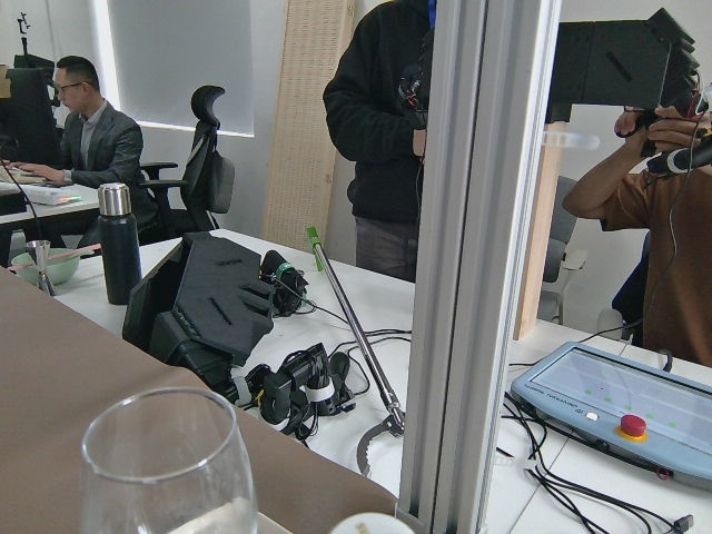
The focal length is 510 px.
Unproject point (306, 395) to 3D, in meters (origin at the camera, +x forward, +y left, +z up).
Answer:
(0.656, 0.065, -0.166)

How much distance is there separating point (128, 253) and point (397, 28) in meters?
0.790

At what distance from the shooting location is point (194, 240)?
32.97 inches

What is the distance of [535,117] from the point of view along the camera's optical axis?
0.286m

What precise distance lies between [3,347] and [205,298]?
0.262 meters

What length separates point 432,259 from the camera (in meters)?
0.333

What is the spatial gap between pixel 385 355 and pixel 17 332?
1.830ft

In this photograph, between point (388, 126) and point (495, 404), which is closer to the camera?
point (495, 404)

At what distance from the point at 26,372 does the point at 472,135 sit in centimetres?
60.4

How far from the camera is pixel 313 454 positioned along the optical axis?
1.630 feet

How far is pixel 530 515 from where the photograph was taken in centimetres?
57.0

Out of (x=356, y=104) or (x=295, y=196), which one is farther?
(x=295, y=196)

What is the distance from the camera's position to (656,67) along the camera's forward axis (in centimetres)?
73.7

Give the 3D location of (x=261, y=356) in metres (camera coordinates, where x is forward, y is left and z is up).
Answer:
(0.875, 0.162, -0.155)

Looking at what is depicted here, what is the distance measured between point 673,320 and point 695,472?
663 mm

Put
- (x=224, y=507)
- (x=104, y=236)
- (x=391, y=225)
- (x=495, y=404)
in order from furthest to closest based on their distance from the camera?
(x=391, y=225) → (x=104, y=236) → (x=495, y=404) → (x=224, y=507)

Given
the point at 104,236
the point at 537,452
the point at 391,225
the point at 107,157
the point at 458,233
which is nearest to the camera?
the point at 458,233

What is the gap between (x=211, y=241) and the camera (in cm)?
85.4

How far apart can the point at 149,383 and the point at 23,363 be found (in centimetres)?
17.6

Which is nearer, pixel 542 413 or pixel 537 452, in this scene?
pixel 537 452

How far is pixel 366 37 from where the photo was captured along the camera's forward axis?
4.126 ft

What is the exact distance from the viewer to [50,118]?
1.736 meters

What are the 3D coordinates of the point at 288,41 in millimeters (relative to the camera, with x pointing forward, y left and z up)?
(2547, 340, 1108)
